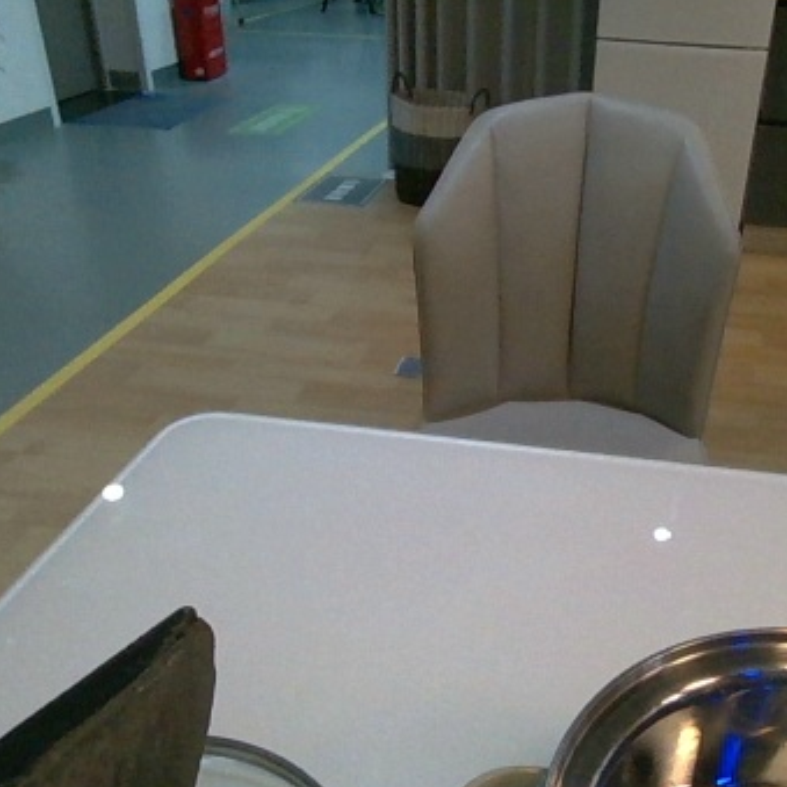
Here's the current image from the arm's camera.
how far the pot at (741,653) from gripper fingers The pot at (741,653) sits 12.9 inches from the gripper's fingertips.
